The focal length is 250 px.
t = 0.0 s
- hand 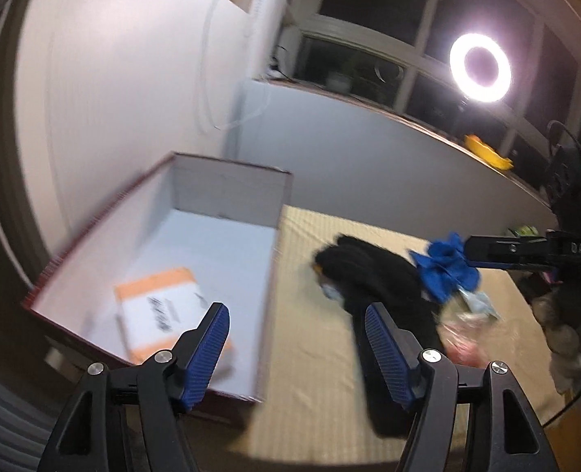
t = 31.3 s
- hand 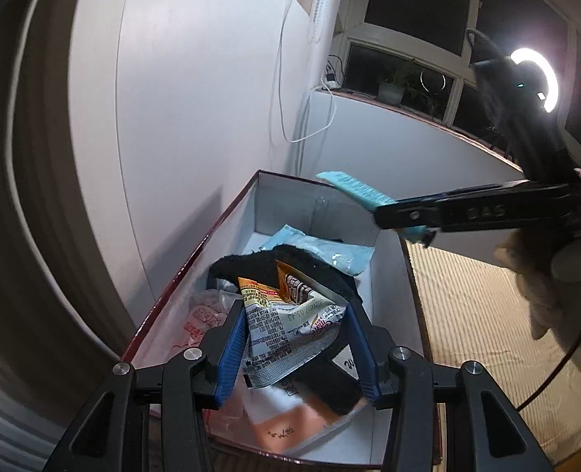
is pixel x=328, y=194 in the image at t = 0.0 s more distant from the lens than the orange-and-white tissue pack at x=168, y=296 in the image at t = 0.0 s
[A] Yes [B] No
[A]
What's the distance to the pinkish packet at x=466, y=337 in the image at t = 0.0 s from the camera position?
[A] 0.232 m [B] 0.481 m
[A]
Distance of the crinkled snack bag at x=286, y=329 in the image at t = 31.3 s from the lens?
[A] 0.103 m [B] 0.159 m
[A]
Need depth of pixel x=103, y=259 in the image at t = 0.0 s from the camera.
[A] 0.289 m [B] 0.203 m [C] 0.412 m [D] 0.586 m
[B]
